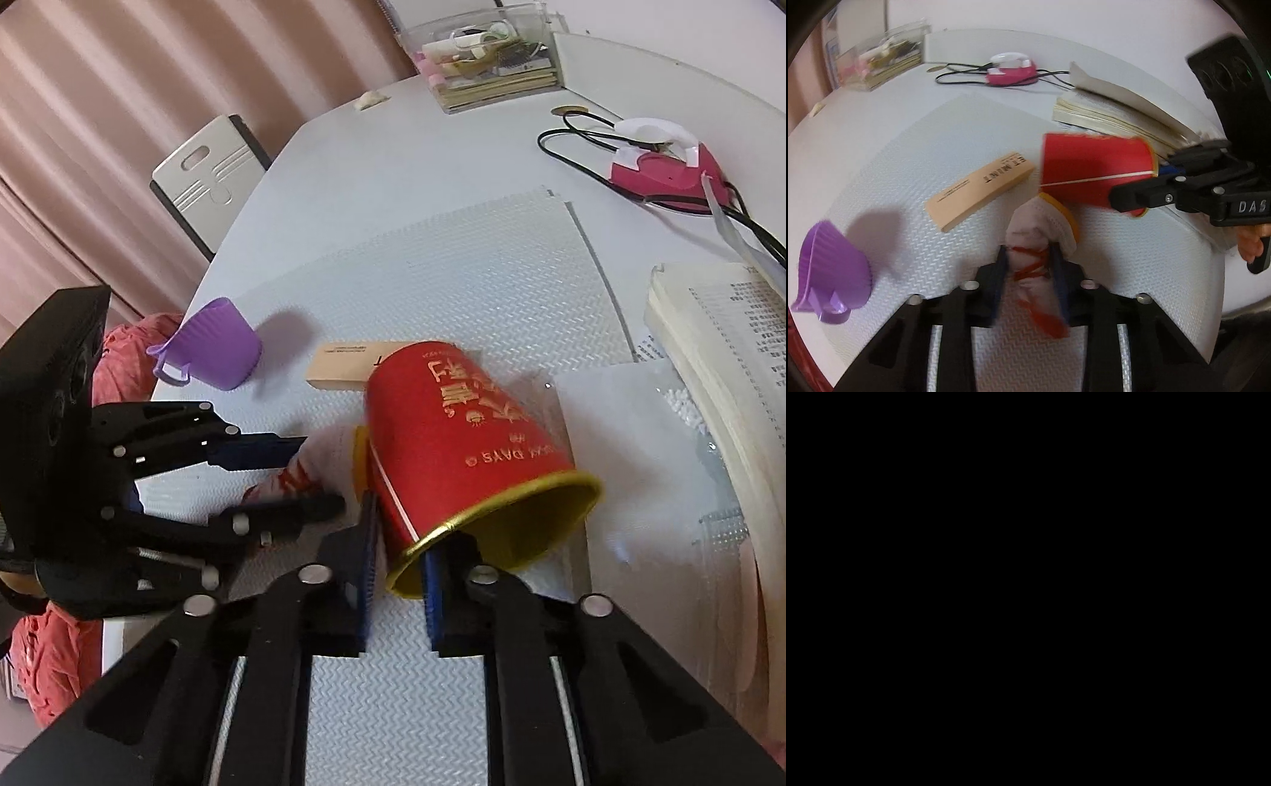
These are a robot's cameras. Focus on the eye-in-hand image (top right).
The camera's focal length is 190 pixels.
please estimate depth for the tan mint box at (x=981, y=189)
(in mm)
Looks like 134 mm.

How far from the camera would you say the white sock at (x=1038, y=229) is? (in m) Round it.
It's roughly 0.11 m from the lens.

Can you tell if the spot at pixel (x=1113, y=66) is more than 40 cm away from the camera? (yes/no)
no

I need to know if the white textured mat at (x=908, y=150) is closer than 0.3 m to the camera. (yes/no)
yes

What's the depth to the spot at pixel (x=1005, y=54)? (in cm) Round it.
The camera is 23 cm from the spot at pixel (x=1005, y=54).

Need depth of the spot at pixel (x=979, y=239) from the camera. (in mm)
Close to 130 mm.

